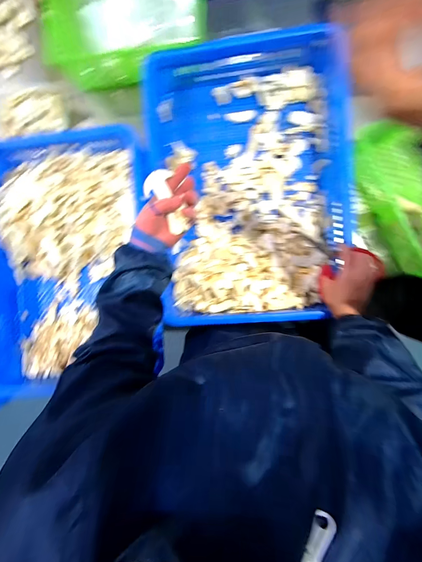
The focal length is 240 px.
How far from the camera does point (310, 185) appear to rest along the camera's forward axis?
0.573 m

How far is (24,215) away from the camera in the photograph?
1.854 feet

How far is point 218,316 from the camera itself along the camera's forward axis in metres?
0.526

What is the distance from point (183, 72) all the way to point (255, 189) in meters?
0.307

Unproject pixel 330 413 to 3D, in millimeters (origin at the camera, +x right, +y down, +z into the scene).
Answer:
(96, 106, 190)

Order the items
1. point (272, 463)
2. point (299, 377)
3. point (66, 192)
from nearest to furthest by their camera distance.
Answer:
1. point (272, 463)
2. point (299, 377)
3. point (66, 192)

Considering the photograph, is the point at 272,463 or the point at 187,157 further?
the point at 187,157

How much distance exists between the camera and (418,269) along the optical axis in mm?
520

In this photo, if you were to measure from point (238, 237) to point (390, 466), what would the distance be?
480mm

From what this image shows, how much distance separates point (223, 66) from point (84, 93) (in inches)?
13.70

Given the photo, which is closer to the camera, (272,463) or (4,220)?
(272,463)

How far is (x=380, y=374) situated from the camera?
14.26 inches

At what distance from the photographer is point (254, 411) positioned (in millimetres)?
197

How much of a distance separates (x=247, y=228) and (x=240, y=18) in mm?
556

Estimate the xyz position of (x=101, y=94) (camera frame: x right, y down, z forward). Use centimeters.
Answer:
(-27.9, -47.6, 60.8)

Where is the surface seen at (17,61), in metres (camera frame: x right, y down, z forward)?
(-0.507, -0.576, 0.624)

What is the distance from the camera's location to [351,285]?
0.446 meters

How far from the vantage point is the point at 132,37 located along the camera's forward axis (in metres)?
0.557

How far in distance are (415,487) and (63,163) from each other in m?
0.775

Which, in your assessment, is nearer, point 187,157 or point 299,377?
point 299,377

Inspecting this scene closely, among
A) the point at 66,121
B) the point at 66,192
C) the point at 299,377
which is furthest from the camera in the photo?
the point at 66,121

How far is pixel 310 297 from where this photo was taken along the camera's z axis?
549 millimetres

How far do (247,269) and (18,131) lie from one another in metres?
0.668
